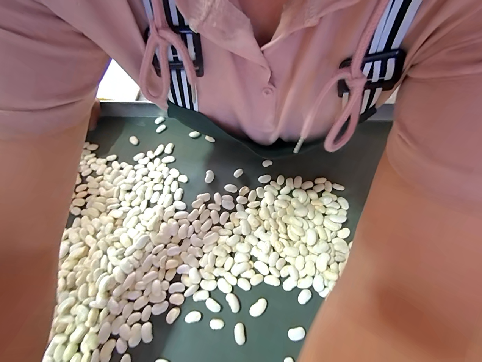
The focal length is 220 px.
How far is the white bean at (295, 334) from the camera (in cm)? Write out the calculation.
Edge pixels: (287, 334), (305, 334)
Physical span ≈ 2.2 cm
Span in pixels = 305 - 287 = 18 px
Distance from the camera = focal length * physical span / span in pixels = 220 * 2.2 / 18 = 26.9 cm
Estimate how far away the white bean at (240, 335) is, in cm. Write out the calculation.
Edge pixels: (238, 322), (241, 345)
Physical span ≈ 2.8 cm
Span in pixels = sqrt((241 - 238)^2 + (345 - 322)^2) = 23 px
Distance from the camera = focal length * physical span / span in pixels = 220 * 2.8 / 23 = 26.8 cm
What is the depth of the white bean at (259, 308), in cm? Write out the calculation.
Edge pixels: (250, 315), (266, 300)
Physical span ≈ 2.8 cm
Span in pixels = sqrt((266 - 250)^2 + (315 - 300)^2) = 22 px
Distance from the camera = focal length * physical span / span in pixels = 220 * 2.8 / 22 = 28.0 cm
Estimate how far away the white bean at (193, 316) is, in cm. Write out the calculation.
Edge pixels: (184, 319), (201, 315)
Physical span ≈ 2.3 cm
Span in pixels = sqrt((201 - 184)^2 + (319 - 315)^2) = 17 px
Distance from the camera = focal length * physical span / span in pixels = 220 * 2.3 / 17 = 29.8 cm
